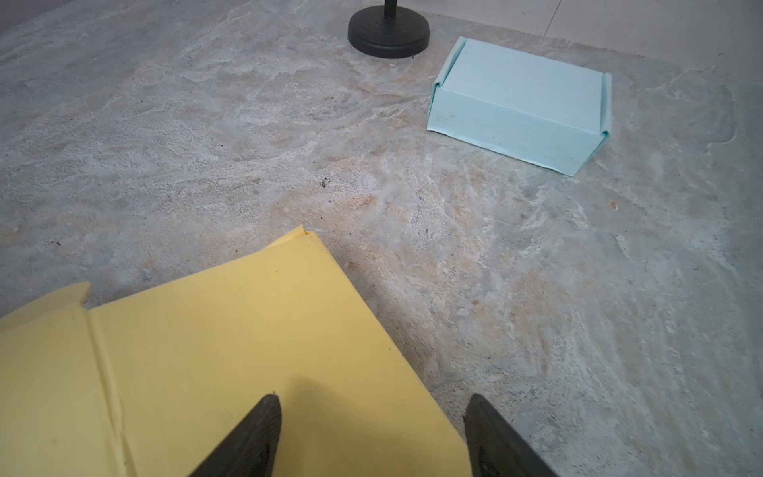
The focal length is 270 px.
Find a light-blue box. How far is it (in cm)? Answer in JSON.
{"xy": [528, 106], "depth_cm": 24.3}
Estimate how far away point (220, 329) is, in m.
0.122
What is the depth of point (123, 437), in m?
0.098
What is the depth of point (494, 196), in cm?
24.5
